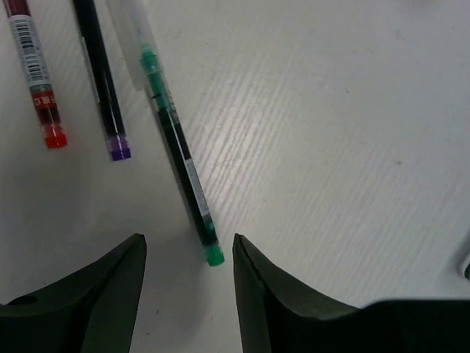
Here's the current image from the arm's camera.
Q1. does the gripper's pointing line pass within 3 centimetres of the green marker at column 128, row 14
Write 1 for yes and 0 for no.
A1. 0

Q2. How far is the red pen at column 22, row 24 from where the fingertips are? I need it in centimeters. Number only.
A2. 12.2

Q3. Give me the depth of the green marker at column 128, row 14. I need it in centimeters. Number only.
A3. 15.6

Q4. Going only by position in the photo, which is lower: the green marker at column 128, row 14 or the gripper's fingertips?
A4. the gripper's fingertips

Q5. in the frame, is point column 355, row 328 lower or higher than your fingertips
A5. lower

